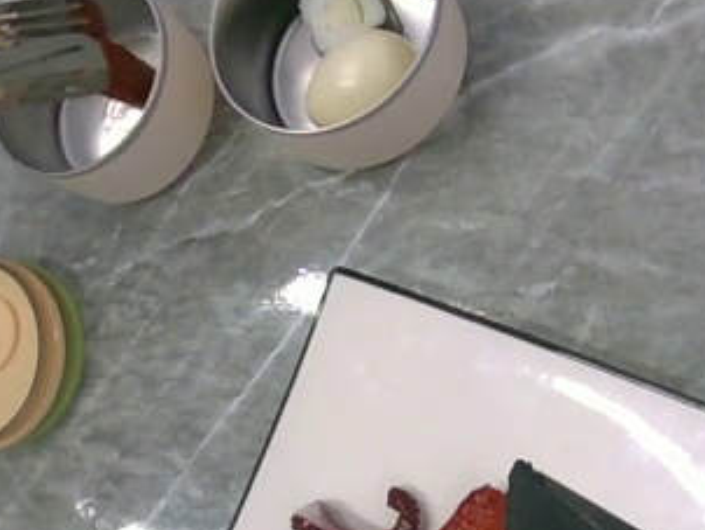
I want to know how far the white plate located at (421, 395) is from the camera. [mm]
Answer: about 436 mm
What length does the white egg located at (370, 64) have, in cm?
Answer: about 5.8 cm
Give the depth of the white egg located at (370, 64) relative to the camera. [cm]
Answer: about 43.6 cm
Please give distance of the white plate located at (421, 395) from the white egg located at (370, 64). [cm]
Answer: about 15.9 cm
